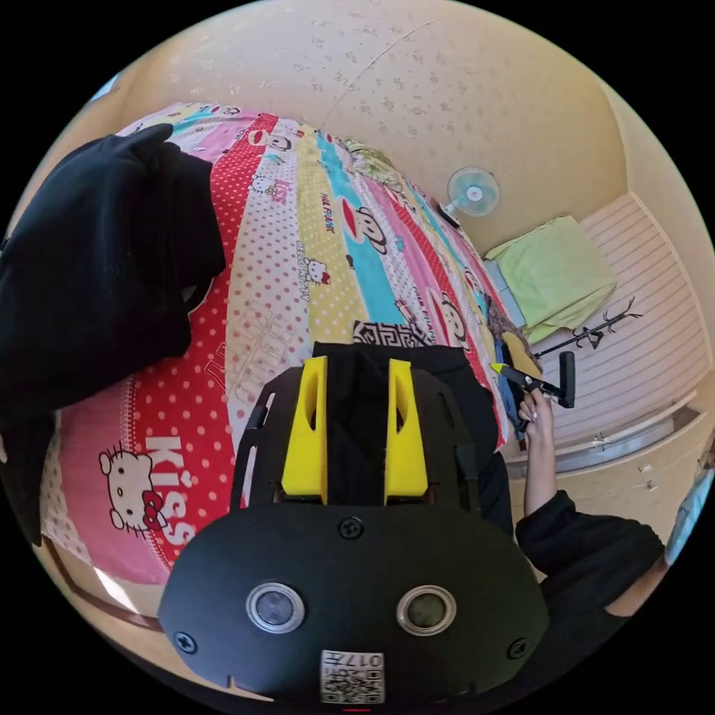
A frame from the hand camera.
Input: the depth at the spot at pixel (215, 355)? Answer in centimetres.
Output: ~21.7 centimetres.
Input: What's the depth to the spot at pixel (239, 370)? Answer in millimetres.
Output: ~228 millimetres.
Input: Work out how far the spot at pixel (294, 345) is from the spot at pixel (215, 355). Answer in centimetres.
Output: ~10.6 centimetres.
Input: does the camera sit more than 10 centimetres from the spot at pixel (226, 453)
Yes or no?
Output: Yes.
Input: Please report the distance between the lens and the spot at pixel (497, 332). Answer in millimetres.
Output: ~806 millimetres.
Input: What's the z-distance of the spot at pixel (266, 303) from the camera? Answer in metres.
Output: ~0.282 metres.
